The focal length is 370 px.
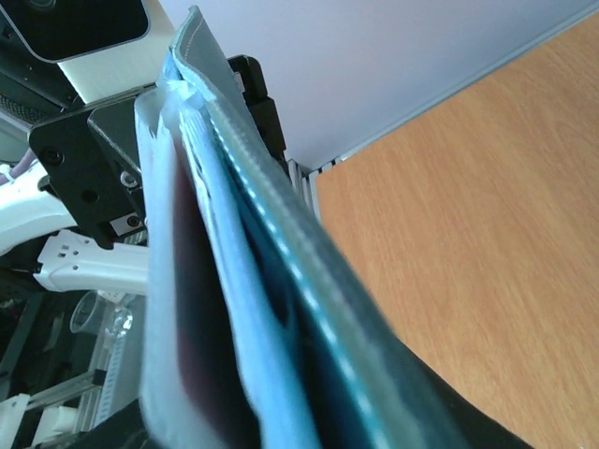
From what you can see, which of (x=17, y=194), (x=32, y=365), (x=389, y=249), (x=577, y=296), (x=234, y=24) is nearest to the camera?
(x=17, y=194)

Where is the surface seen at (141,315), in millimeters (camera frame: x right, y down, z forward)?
(-331, 200, 781)

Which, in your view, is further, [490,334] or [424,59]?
[424,59]

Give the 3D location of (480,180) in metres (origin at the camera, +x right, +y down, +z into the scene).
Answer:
(0.231, -0.053, 0.461)

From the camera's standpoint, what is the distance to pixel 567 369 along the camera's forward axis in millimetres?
319

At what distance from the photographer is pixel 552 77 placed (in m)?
0.470

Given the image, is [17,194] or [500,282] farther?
[500,282]

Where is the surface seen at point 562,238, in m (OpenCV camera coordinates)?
(0.271, 0.018, 0.372)

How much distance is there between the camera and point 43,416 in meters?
0.802

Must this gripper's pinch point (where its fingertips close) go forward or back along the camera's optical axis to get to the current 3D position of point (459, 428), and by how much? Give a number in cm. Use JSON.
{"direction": "back", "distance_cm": 4.4}

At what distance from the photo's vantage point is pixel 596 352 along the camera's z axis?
1.028 feet

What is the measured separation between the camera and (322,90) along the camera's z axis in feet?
2.025

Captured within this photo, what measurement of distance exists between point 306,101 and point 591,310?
1.594 ft

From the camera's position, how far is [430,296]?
1.397 ft

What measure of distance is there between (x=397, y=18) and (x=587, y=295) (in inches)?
17.07

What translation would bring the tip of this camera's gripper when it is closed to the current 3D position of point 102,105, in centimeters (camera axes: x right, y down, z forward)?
(-7.3, -7.7, 4.0)

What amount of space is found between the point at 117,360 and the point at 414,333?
24.75 inches

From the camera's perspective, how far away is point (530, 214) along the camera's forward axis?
0.403m

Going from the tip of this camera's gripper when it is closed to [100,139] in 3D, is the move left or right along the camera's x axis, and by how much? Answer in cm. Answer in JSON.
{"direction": "left", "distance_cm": 7.1}

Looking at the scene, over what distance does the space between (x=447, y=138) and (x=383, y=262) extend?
0.666 feet

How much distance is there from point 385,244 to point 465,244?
10.6 centimetres

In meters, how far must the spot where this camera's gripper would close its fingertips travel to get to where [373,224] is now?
0.450

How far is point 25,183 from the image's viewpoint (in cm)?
29.3

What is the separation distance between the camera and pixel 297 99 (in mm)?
627

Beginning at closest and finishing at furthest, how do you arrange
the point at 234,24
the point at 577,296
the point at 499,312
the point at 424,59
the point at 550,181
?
the point at 577,296 → the point at 499,312 → the point at 550,181 → the point at 234,24 → the point at 424,59

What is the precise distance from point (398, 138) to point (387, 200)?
11.6cm
